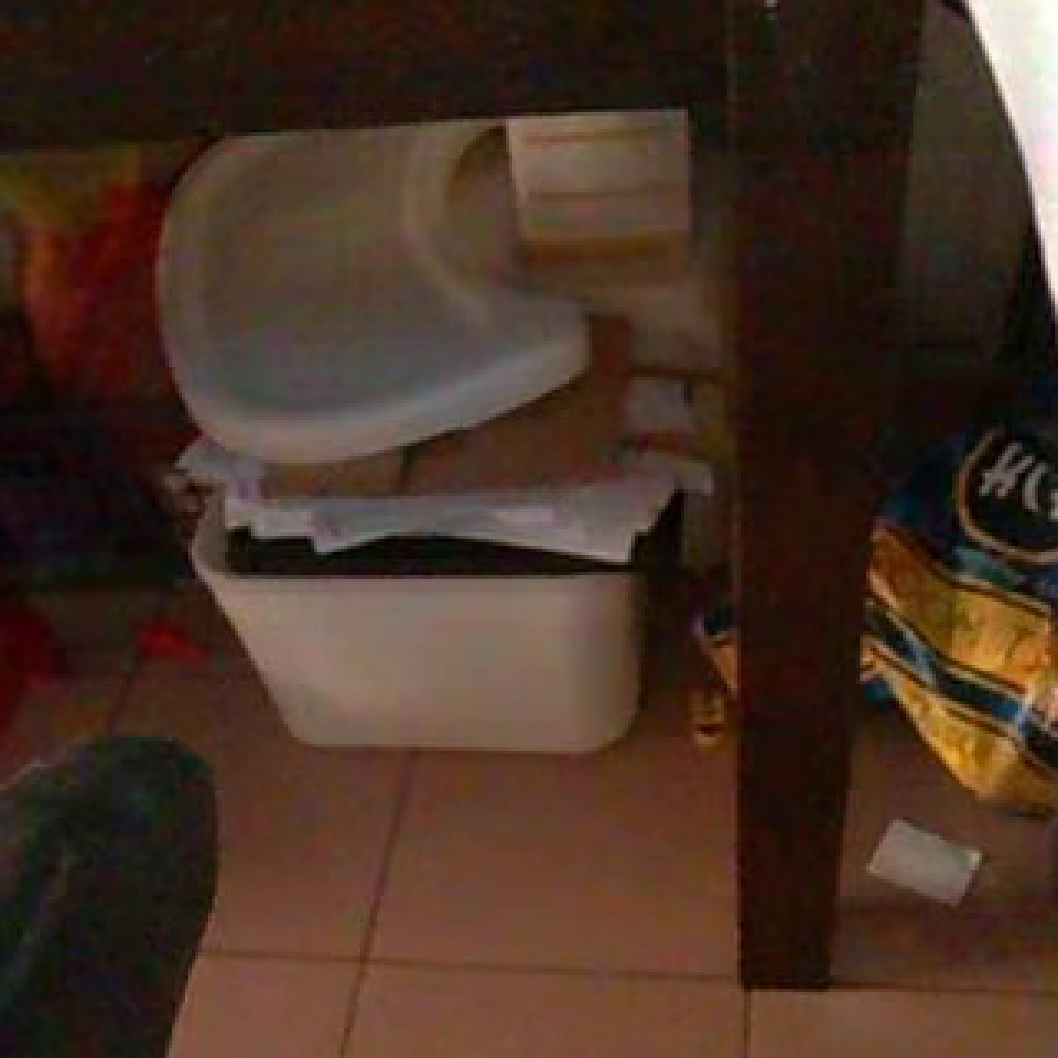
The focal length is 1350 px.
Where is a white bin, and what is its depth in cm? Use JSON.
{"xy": [378, 662], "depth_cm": 94.3}
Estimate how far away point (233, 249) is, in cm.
97.6
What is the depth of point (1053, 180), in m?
0.254
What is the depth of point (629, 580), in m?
0.874
